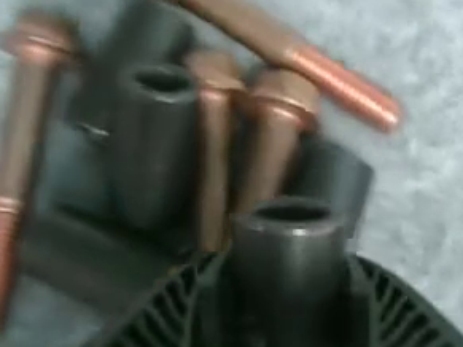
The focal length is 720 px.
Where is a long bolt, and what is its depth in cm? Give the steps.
Position in the image: (215, 72)
Edge pixels: (213, 52), (225, 223)
Span in the image = √((225 - 213)² + (223 - 52)²) = 171 px
True span ≈ 3.9 cm
Depth = focal length × true span / span in the image = 720 × 3.9 / 171 = 16.4 cm
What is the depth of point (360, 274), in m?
0.118
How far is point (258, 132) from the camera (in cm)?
15.7
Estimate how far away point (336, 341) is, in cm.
11.8
